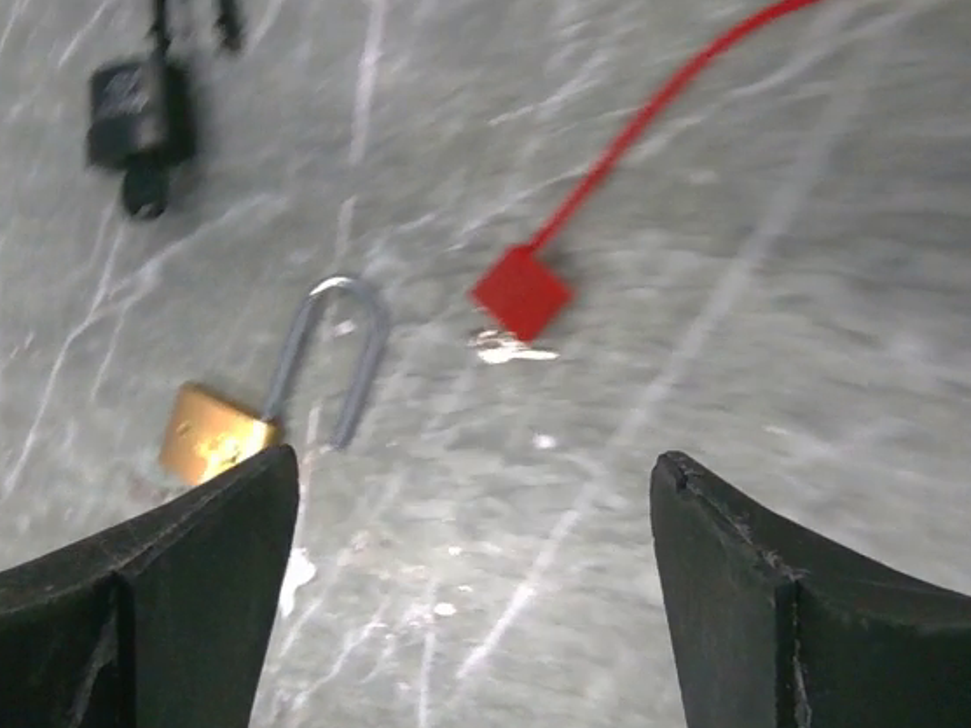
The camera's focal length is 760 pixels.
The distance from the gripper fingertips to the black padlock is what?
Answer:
~12.2 inches
